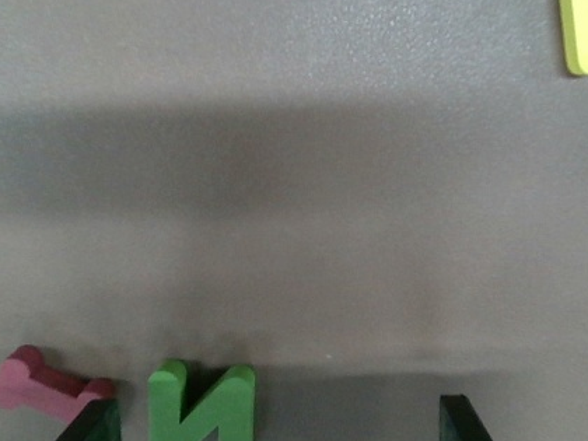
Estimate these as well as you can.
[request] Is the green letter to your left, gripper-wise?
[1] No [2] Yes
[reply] 2
